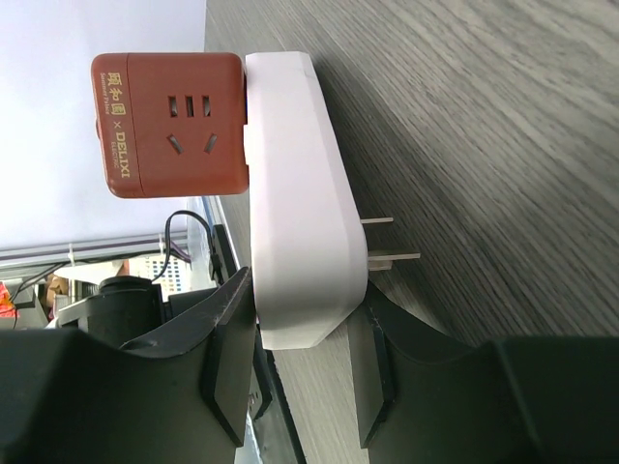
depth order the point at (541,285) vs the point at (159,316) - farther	The point at (159,316)
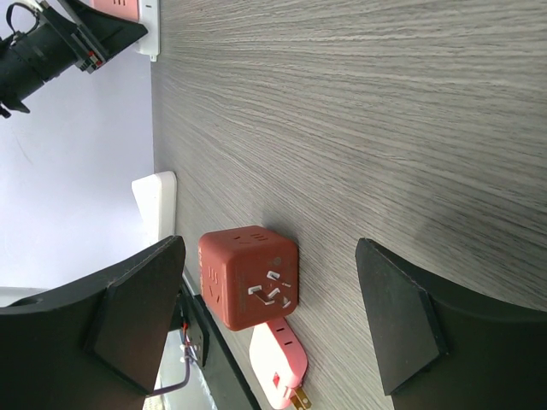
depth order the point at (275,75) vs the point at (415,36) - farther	The point at (275,75)
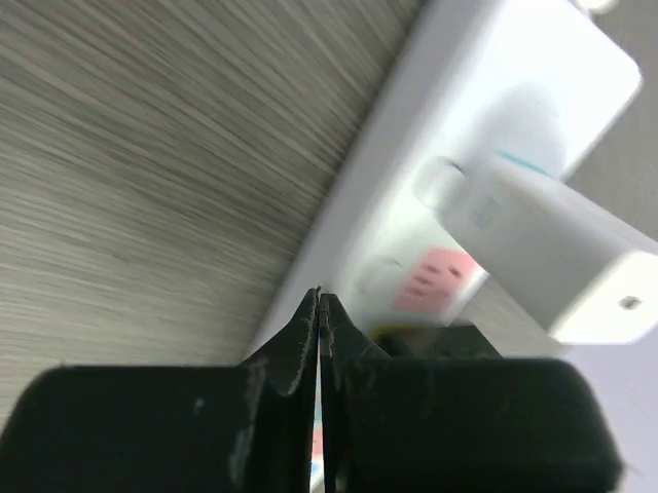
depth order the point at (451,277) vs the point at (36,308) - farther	The point at (451,277)
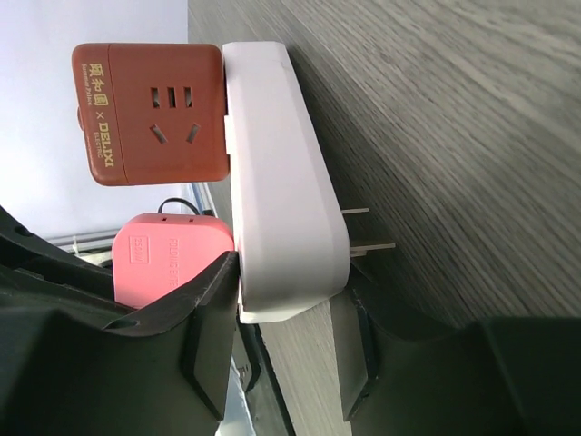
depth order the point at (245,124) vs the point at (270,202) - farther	The point at (245,124)
